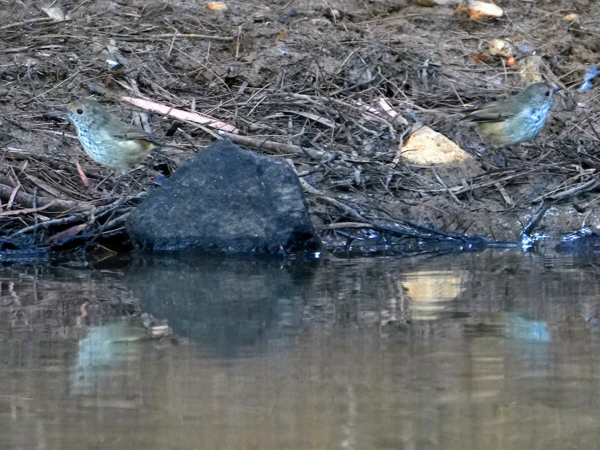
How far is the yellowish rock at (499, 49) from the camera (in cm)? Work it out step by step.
Edges: (488, 49), (512, 49)
Real size ≈ 29.3 cm
Apparent size = 512 - 488 = 24 px
Focal length ≈ 880 px
Distance = focal length × real size / apparent size = 880 × 29.3 / 24 = 1074.3 cm
